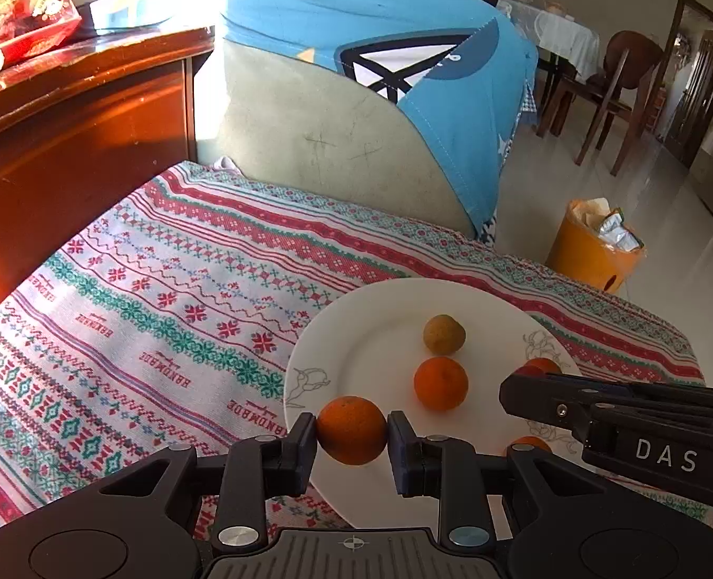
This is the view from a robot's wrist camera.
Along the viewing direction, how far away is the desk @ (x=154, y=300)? 256mm.
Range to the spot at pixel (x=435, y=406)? 214mm from the camera.
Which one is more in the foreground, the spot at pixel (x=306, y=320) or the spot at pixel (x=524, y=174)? It's the spot at pixel (x=306, y=320).
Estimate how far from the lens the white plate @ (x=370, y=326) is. About 258mm from the camera.
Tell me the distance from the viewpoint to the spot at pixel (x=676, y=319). It's roughly 1016mm from the lens.
